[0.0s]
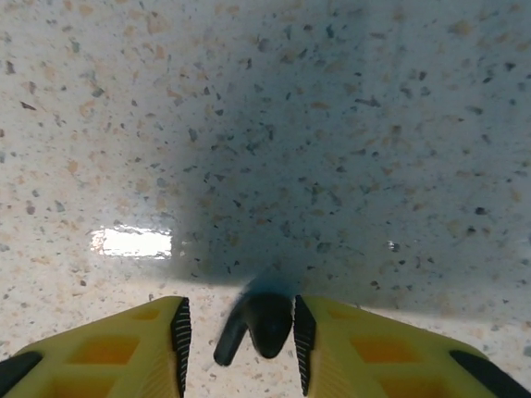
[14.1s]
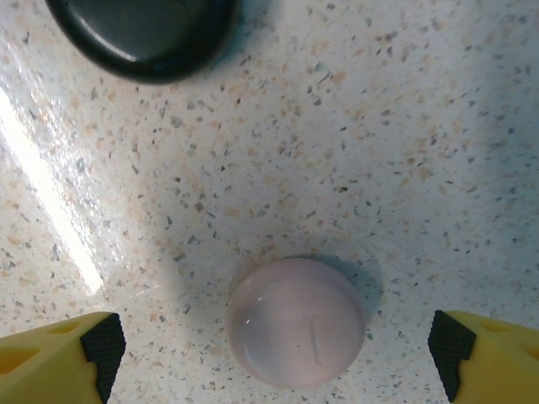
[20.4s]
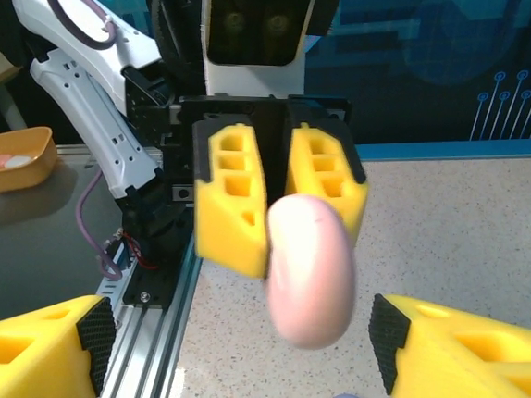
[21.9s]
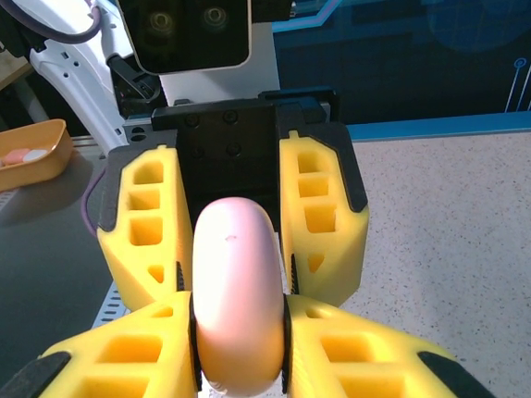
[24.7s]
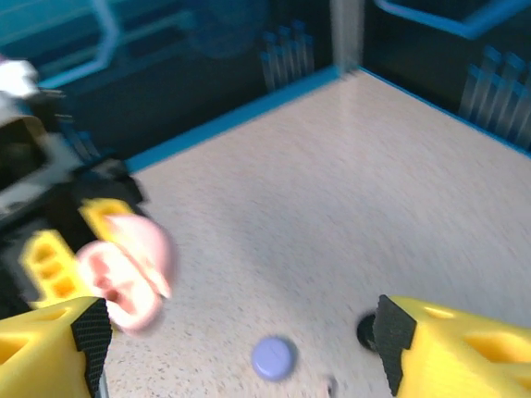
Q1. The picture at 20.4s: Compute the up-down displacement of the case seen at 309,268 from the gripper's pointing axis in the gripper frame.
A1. Up: 0.5 cm.

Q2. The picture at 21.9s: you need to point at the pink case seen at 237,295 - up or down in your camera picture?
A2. Up.

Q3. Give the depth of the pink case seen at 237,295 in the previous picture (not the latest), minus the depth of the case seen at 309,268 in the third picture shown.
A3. -3.0 cm.

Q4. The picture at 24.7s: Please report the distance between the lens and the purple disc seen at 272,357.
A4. Roughly 41.7 cm.

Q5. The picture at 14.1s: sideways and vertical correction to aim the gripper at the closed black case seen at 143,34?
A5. Left: 3.3 cm, up: 7.4 cm.

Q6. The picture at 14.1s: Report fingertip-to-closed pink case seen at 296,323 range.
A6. Roughly 1.9 cm.

